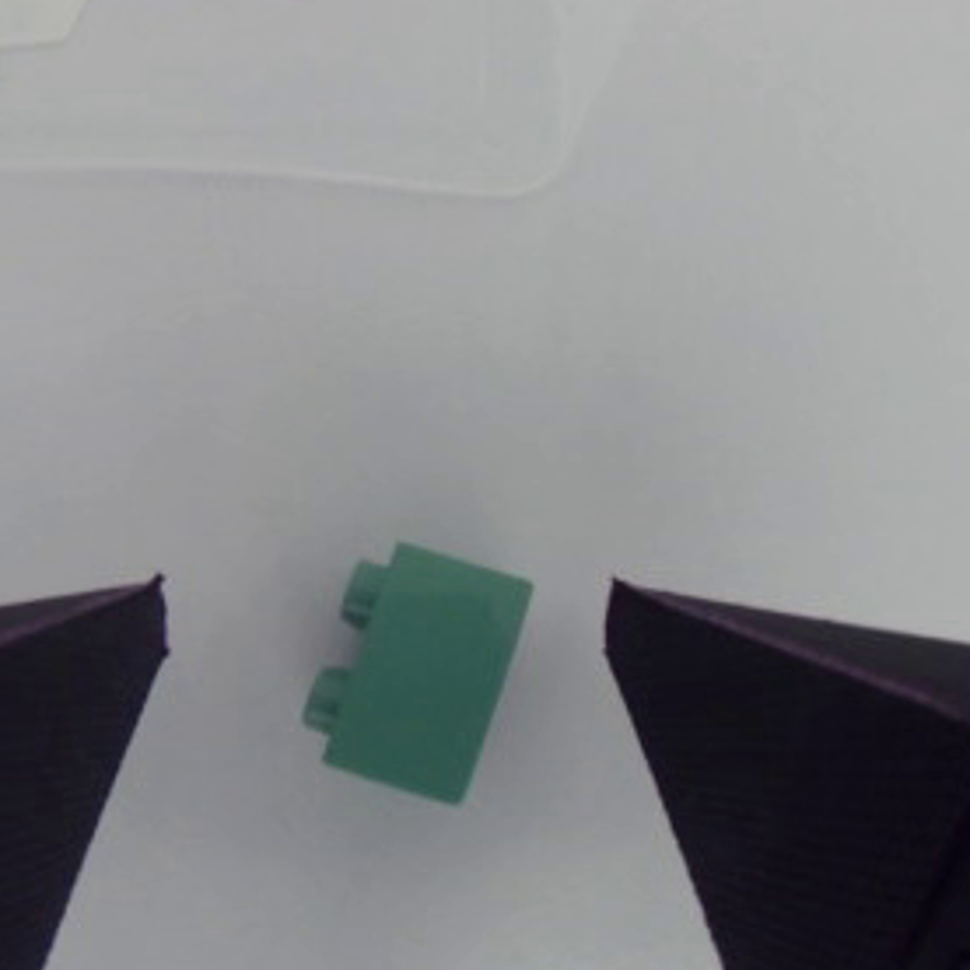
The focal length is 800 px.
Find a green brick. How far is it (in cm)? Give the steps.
Location: (421, 670)
Edges: (354, 648), (497, 696)
Span in the image = sqrt((497 - 354)^2 + (696 - 648)^2) = 151 px
True span: about 2.0 cm
Distance = focal length * true span / span in the image = 800 * 2.0 / 151 = 10.6 cm
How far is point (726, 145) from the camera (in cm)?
16.3
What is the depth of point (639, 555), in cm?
13.3
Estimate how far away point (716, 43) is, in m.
0.173
